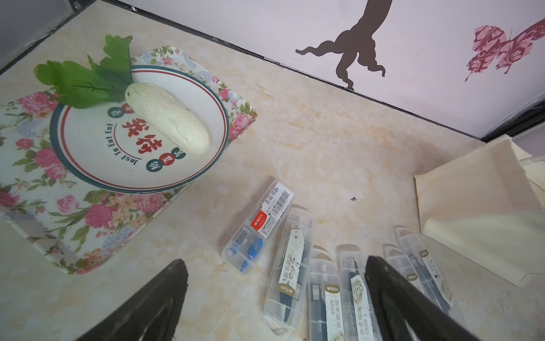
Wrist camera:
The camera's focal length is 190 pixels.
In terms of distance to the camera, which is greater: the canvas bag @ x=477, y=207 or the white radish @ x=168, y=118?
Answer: the canvas bag
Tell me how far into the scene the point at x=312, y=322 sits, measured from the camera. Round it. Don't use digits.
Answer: twenty-two centimetres
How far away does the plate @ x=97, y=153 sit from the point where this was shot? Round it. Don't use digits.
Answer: twenty-three centimetres
